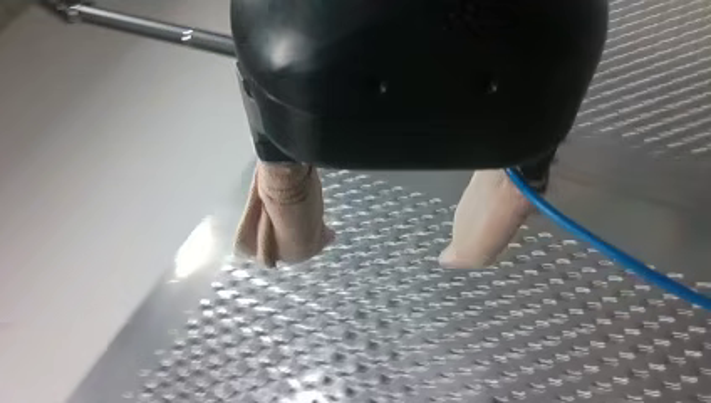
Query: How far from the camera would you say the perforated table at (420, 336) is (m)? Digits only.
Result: 0.403
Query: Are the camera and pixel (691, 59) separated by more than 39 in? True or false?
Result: false
